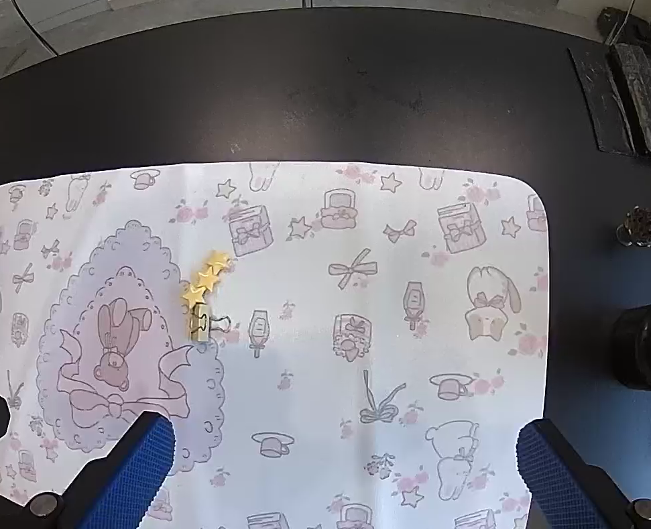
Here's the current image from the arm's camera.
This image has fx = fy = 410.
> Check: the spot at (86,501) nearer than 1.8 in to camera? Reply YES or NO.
NO
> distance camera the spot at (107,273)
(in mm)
approx. 375 mm
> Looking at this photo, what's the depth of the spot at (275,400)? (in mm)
approx. 334 mm
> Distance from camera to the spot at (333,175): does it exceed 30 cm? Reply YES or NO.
YES
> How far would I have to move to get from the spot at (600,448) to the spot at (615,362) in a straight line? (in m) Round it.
approx. 0.08 m
